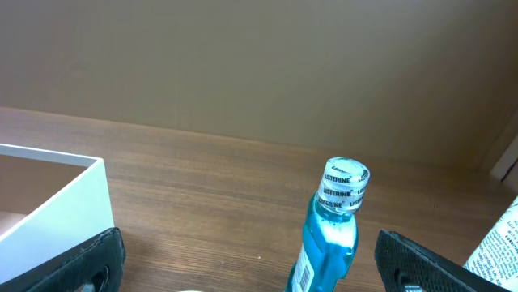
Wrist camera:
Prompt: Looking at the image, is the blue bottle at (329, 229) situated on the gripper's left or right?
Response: Looks like right.

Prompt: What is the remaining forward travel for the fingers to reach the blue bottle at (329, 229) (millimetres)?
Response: 74 mm ahead.

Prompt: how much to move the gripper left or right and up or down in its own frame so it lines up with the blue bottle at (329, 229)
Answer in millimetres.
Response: It's 52 mm right and 62 mm down.

